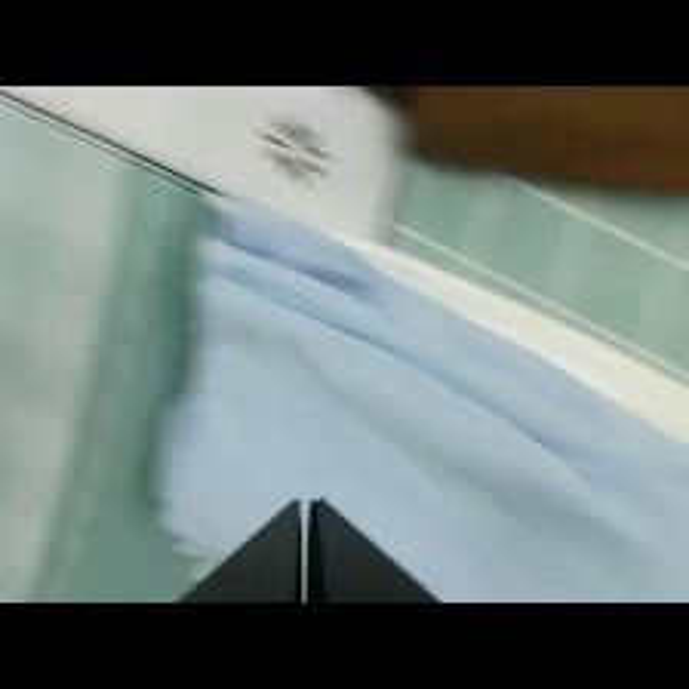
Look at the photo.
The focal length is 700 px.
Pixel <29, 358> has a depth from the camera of 48.3cm.
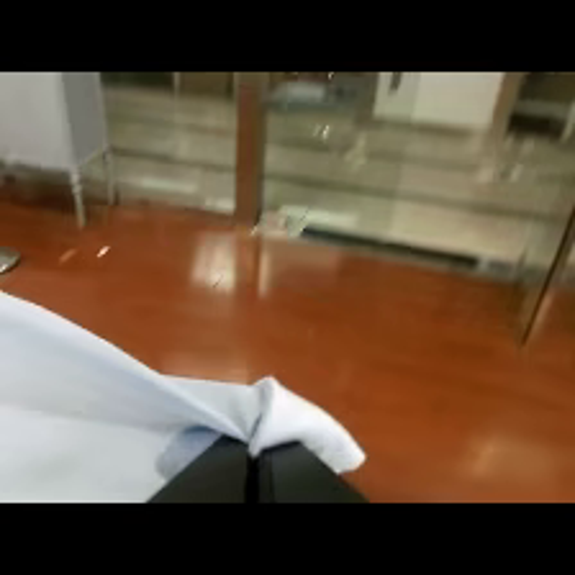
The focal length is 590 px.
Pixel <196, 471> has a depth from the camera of 14.9cm.
